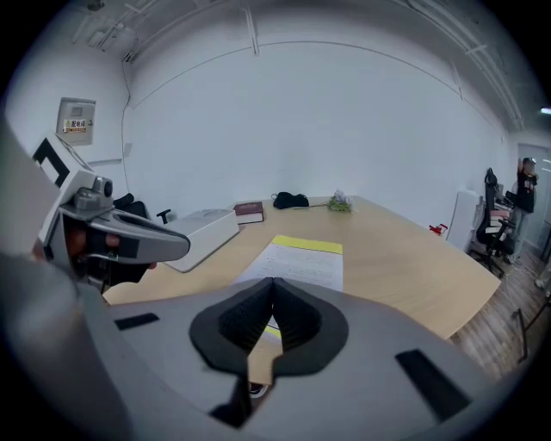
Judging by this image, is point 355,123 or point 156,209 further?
point 156,209

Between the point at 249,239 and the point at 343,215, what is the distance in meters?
0.429

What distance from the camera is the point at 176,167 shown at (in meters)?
1.017

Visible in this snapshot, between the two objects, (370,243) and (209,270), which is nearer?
(209,270)

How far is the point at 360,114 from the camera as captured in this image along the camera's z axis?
0.756 m

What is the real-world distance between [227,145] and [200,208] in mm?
620

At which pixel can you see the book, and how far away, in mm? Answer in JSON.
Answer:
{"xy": [301, 263], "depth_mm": 268}

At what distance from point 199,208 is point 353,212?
1.240 metres

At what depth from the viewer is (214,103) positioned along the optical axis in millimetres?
819

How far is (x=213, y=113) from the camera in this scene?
0.847 m

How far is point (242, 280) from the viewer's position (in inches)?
9.48

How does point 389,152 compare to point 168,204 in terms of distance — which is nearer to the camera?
point 389,152

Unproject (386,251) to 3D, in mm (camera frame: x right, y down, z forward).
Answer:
(296, 94, 278)

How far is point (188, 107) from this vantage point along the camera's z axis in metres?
0.827

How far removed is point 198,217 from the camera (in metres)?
0.417

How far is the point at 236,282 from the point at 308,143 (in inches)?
39.10

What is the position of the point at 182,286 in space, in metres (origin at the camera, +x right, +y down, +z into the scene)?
(-0.207, 0.154, 0.231)

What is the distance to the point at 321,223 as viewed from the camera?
503 millimetres
